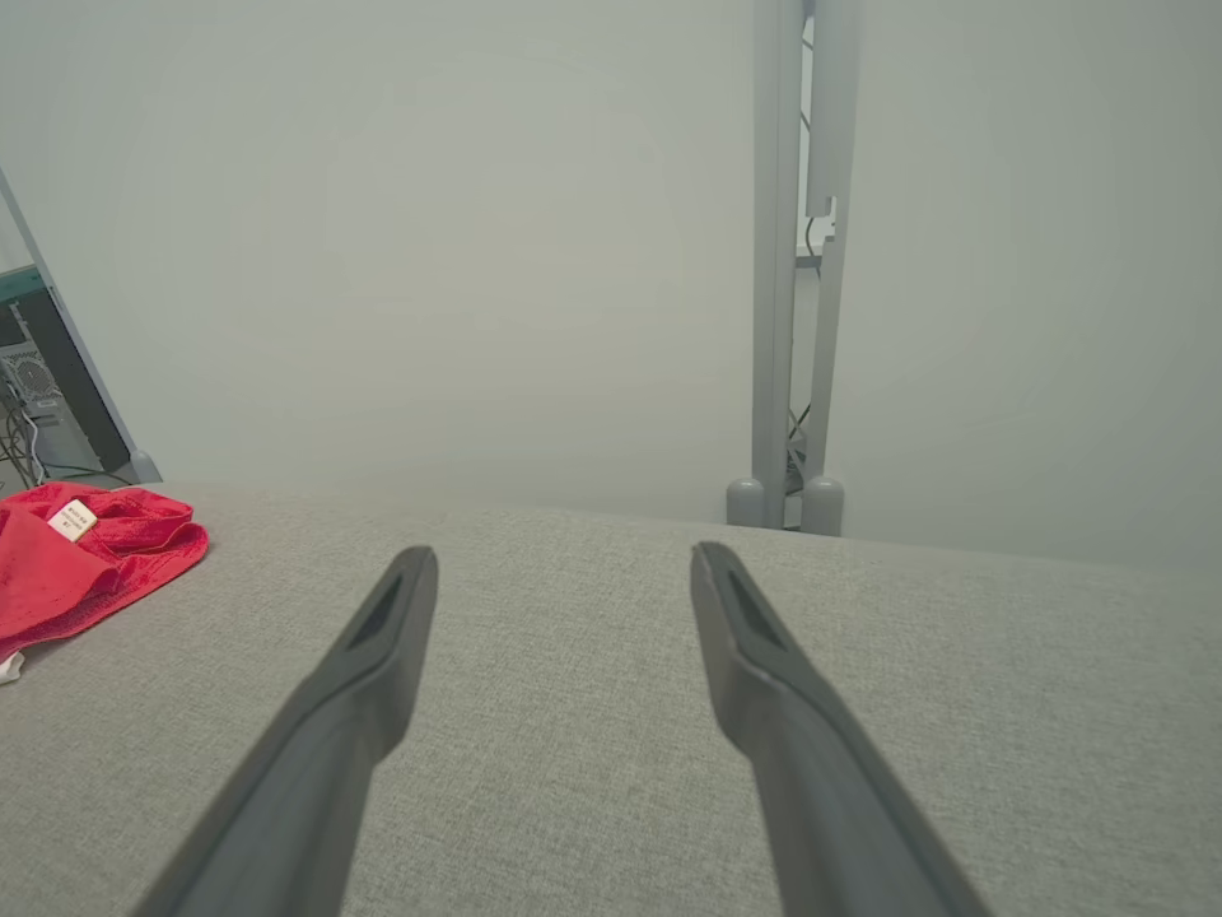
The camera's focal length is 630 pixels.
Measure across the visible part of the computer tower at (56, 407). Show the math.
Physical size ≈ 41.4 cm
Endpoints: (3, 302), (88, 470)
Size in pixels = √((88 − 3)² + (470 − 302)²) = 188 px
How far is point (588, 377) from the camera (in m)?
0.66
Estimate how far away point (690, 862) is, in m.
0.19
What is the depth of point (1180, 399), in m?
0.48
